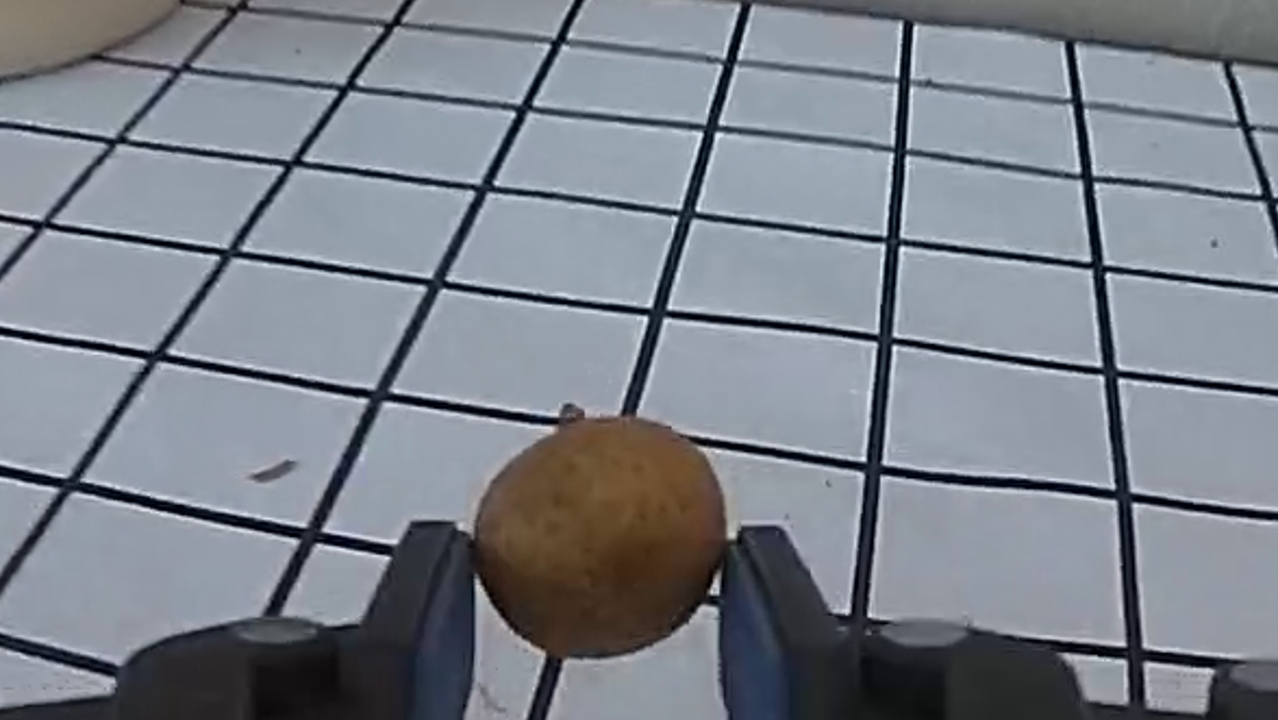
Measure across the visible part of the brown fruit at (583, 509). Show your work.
True size ≈ 2.1 cm
Endpoints: (535, 442), (671, 632)
Size in the image = √((671 − 535)² + (632 − 442)²) = 234 px
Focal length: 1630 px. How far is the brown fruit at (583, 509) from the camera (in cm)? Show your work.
Depth = focal length × true size ÷ size in the image = 1630 × 2.1 ÷ 234 = 14.6 cm
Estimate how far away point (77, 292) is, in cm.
34.3
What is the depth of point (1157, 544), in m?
0.284
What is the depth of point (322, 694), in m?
0.097
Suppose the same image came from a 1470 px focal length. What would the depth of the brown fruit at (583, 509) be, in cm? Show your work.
Depth = focal length × true size ÷ size in the image = 1470 × 2.1 ÷ 234 = 13.2 cm
